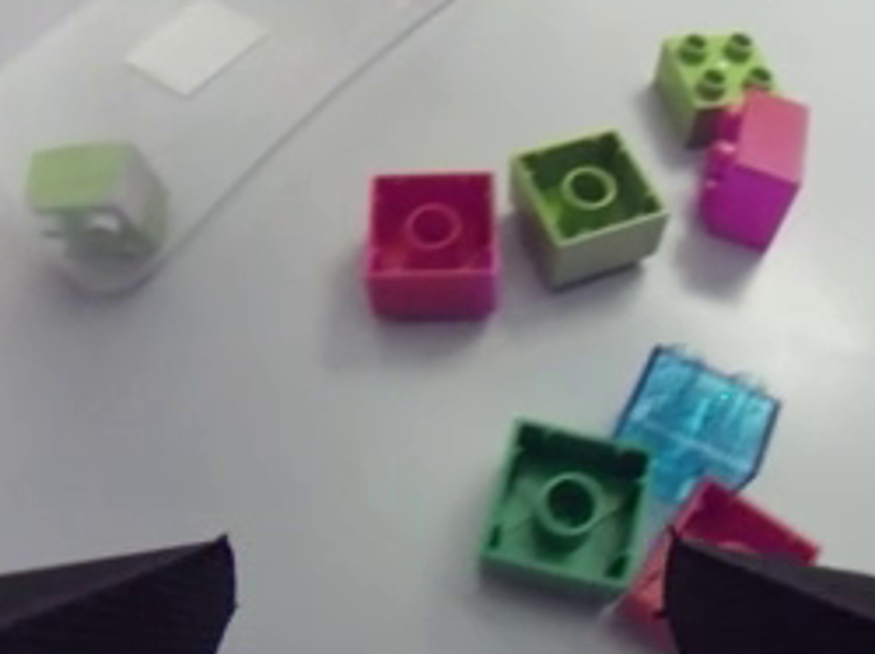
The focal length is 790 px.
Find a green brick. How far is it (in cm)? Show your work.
Position in the image: (568, 494)
Endpoints: (495, 493), (635, 526)
Size in the image = √((635 − 495)² + (526 − 493)²) = 144 px
Actual size ≈ 3.2 cm
Depth = focal length × actual size ÷ size in the image = 790 × 3.2 ÷ 144 = 17.6 cm
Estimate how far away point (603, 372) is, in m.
0.199
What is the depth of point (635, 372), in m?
0.199
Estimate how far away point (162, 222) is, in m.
0.217
